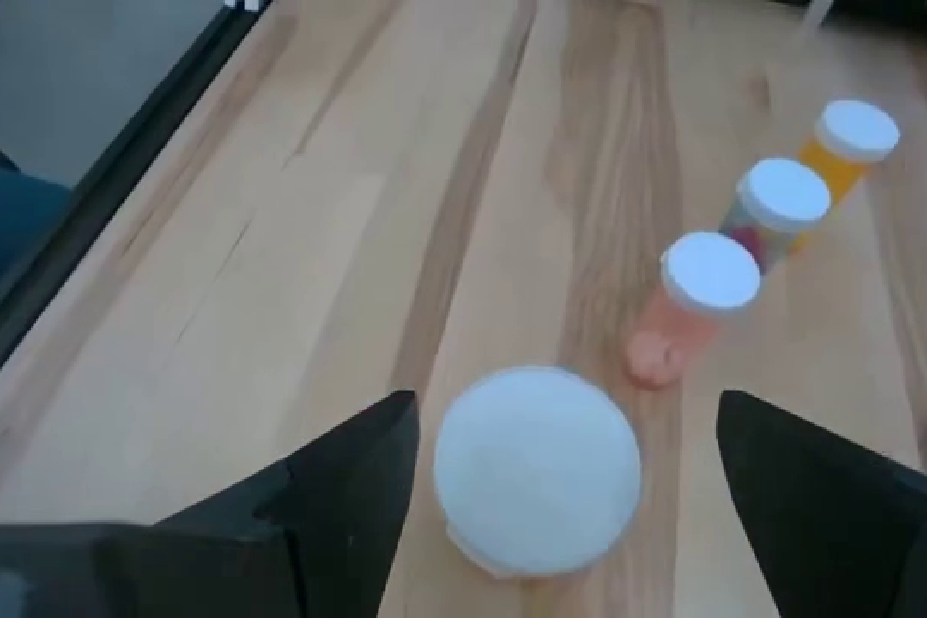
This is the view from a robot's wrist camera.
Carrying the white cap seen at <854, 127> to the orange medicine bottle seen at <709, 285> means a horizontal move to the left in the frame.
The way the white cap seen at <854, 127> must go, vertically in the frame, to land at the orange medicine bottle is down.
